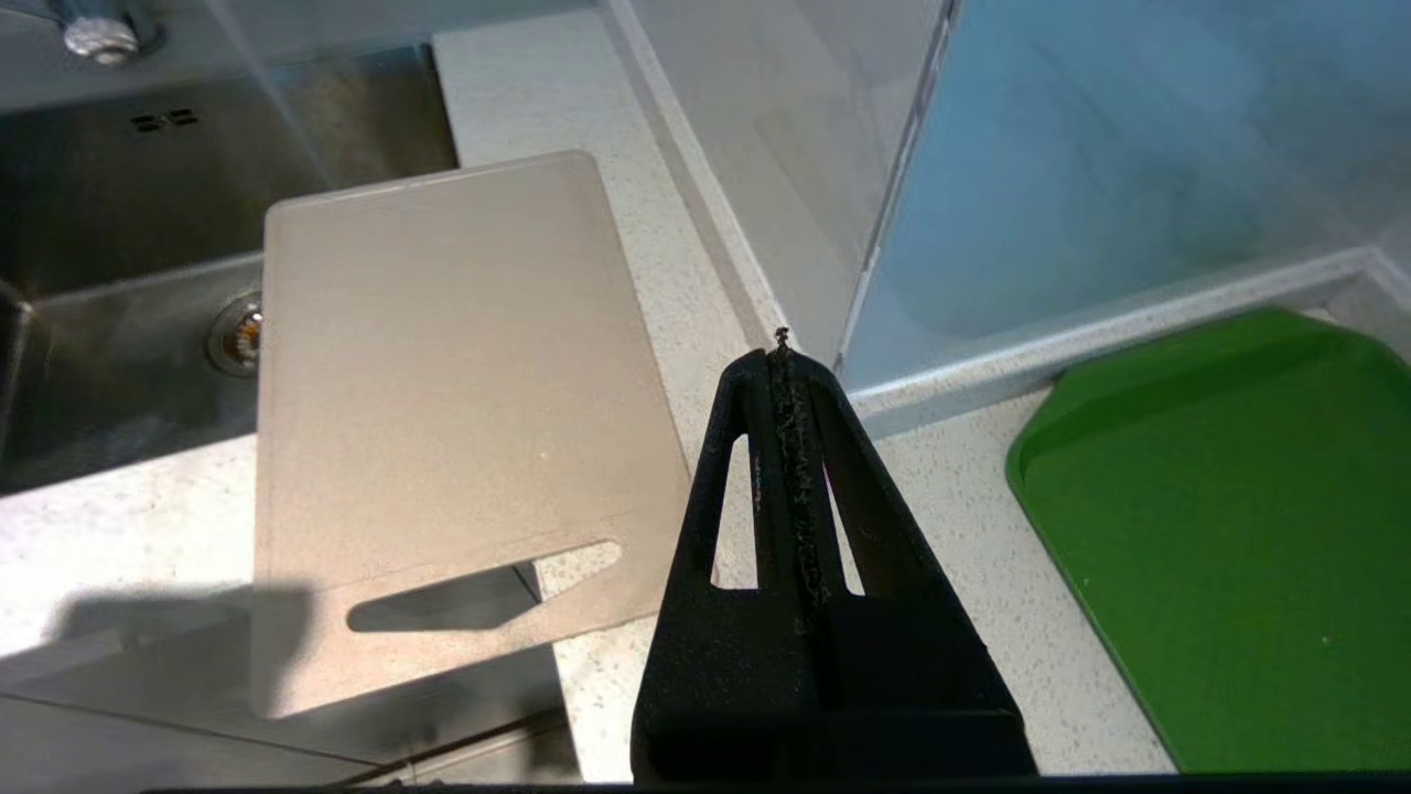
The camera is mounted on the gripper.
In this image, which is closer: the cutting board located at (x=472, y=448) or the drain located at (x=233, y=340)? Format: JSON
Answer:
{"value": "cutting board"}
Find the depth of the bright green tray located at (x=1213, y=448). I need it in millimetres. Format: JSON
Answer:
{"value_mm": 450}
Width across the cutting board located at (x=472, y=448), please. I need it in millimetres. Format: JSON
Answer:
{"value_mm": 252}
